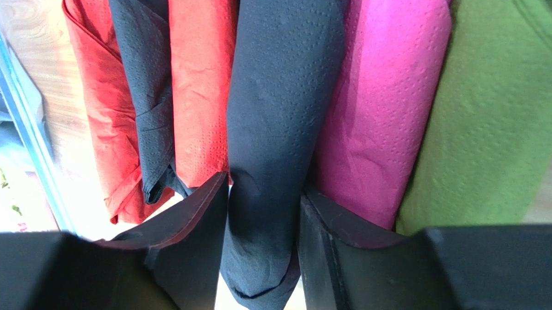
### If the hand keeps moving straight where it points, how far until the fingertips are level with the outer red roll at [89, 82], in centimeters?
4.5

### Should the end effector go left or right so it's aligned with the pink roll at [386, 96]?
right

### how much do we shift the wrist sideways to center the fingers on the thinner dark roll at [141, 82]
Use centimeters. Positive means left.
+6.0

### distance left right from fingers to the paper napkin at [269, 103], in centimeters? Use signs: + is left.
-0.3

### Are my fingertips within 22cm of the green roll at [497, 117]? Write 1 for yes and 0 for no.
1

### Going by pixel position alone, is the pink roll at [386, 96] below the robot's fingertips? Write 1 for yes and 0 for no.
0

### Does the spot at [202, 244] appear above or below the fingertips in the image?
below

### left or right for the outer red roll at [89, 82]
left

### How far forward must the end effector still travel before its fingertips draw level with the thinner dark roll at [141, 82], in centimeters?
3.6

